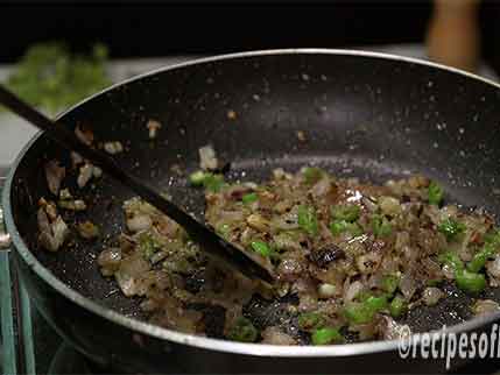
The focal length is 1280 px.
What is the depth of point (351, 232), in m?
0.541
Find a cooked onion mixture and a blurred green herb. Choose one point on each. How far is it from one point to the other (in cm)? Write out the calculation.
Cooked onion mixture: pixel (312, 259), depth ≈ 52.3 cm
Blurred green herb: pixel (58, 76), depth ≈ 83.3 cm
Gap in the image plane ≈ 19.1 cm
Depth gap = 83.3 - 52.3 = 31.0 cm
Straight-line distance = √(gap in the image plane² + depth gap²) = √(19.1² + 31.0²) = 36.4 cm
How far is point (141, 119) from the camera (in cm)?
57.7
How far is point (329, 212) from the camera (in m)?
0.555
